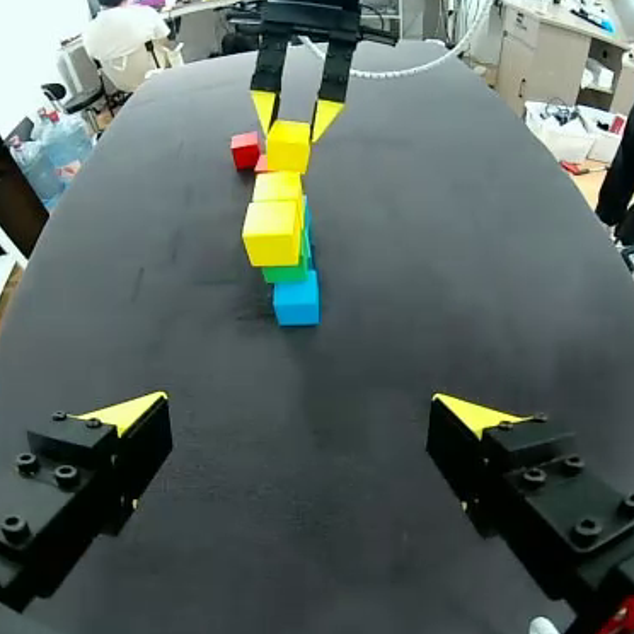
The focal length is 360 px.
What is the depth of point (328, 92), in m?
0.246
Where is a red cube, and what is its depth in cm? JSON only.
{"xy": [244, 145], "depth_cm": 38.2}
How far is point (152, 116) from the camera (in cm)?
54.4
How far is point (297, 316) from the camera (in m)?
0.259
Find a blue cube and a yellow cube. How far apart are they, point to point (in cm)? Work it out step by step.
Blue cube: pixel (293, 299), depth ≈ 24.8 cm
Yellow cube: pixel (271, 225), depth ≈ 21.1 cm
Difference in the image plane ≈ 4.8 cm
Depth difference = 24.8 - 21.1 = 3.7 cm
Total distance = √(difference in the image plane² + depth difference²) = √(4.8² + 3.7²) = 6.1 cm
